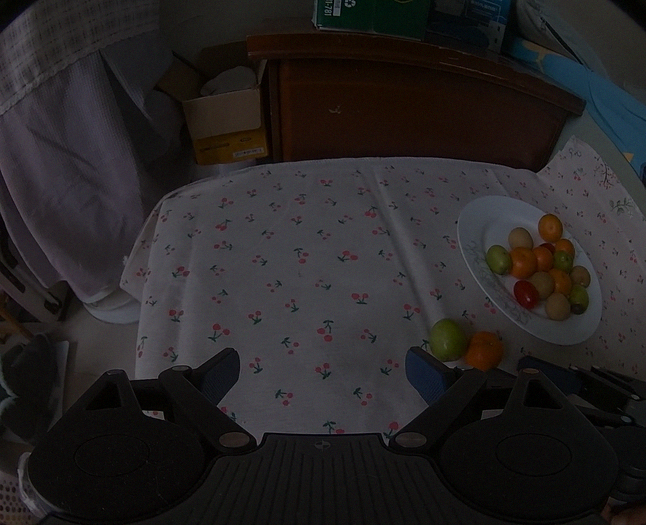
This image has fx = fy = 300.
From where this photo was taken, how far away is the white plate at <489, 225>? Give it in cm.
30.5 centimeters.
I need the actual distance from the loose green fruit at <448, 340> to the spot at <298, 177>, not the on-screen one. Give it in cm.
24.7 centimeters.
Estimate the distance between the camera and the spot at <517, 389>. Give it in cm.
7.3 centimeters.
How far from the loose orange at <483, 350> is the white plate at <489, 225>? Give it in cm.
17.2 centimeters.
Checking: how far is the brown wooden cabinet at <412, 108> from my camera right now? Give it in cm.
31.9 centimeters.
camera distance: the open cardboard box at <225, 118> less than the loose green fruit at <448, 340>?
No.
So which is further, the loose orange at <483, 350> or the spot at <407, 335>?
The spot at <407, 335>.
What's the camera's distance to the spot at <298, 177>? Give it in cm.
34.2 centimeters.
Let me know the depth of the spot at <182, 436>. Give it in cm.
5.7 centimeters.
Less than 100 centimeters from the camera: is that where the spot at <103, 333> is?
Yes.
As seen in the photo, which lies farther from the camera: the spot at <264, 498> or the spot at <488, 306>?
The spot at <488, 306>.
